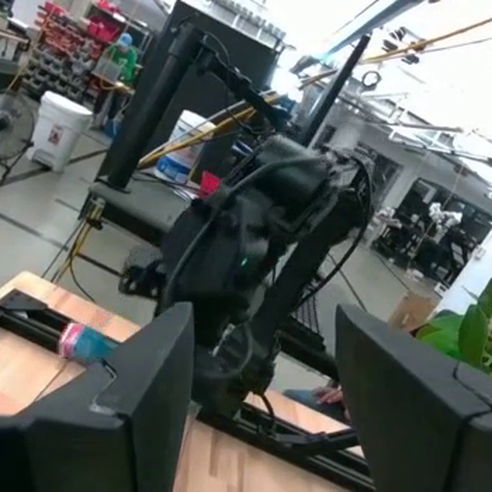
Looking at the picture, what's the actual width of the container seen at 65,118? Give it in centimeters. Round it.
33

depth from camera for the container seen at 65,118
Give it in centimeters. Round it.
363

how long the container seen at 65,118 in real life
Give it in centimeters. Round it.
57

